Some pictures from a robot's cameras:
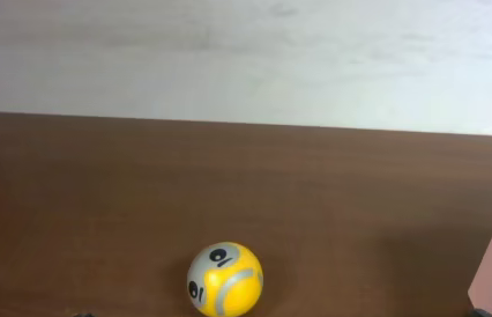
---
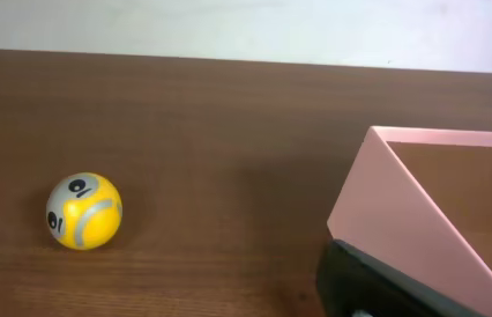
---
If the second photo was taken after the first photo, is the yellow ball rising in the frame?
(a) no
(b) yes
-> b
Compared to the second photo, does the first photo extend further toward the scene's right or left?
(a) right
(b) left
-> b
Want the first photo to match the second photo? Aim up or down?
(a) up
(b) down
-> b
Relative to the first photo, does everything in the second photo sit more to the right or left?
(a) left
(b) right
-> a
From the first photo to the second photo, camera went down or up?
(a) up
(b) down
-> b
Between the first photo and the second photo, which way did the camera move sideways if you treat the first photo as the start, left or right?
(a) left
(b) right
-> b
